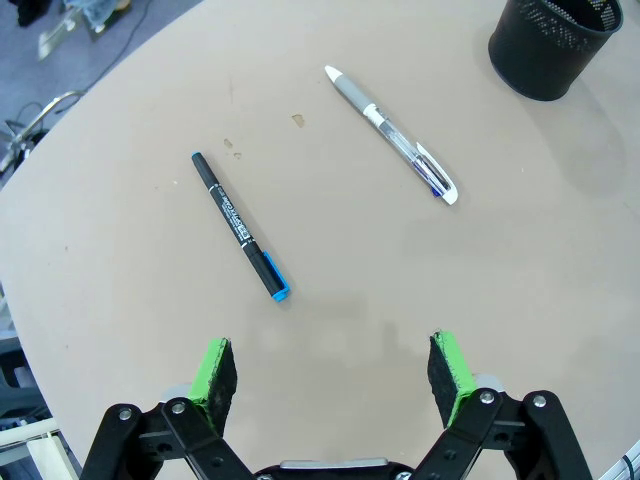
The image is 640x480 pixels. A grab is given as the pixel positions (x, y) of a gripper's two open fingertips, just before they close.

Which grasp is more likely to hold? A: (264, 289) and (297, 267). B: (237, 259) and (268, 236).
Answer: B

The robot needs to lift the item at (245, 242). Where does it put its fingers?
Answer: [[235, 255], [262, 228]]

